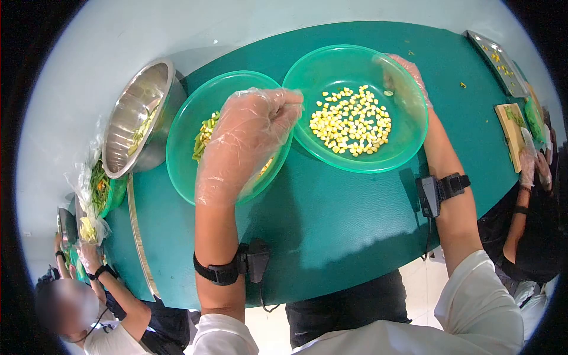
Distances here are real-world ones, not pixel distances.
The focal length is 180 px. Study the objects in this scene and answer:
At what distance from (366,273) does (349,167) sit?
7.69 inches

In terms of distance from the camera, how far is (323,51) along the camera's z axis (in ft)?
0.82

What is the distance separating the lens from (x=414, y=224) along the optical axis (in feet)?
0.92

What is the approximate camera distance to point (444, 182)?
9.05 inches

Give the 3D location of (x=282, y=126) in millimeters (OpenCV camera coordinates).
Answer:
(-12, -66, 189)

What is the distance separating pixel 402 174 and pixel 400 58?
227 millimetres

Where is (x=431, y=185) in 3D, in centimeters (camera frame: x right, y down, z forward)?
(22.3, -0.4, 23.4)

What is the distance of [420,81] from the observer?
0.23m

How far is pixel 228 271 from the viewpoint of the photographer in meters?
0.20

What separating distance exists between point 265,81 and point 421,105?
0.27 m

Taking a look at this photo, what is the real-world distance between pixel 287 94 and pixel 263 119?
0.164ft

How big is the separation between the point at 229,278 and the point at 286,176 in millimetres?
187

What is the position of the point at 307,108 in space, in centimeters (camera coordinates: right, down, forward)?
(2.3, -14.2, 30.2)

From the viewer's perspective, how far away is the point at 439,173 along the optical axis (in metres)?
0.24

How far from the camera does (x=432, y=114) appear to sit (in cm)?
23.5

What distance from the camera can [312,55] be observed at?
253 millimetres

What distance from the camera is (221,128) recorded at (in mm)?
160

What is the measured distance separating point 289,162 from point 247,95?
0.546 ft
